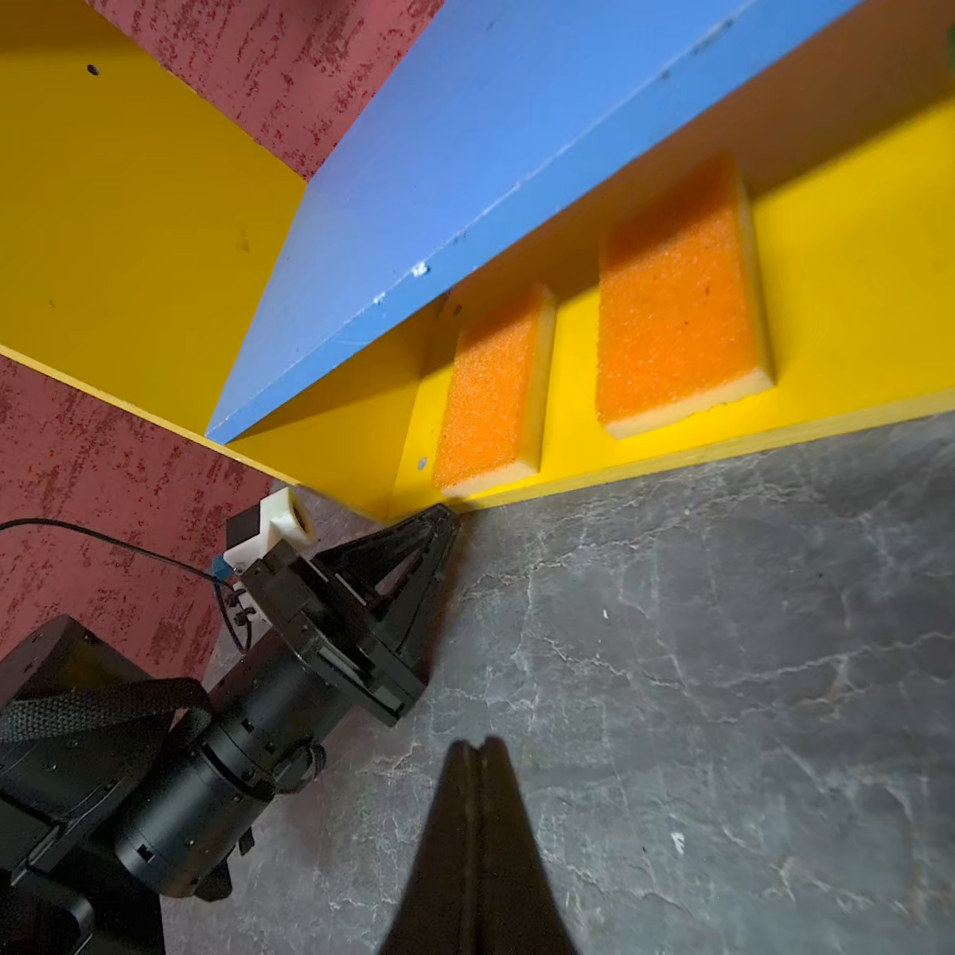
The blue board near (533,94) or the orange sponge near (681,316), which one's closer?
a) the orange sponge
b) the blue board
b
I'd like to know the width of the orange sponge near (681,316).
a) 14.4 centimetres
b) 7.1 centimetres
b
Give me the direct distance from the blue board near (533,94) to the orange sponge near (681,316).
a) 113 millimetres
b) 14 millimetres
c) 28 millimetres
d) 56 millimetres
a
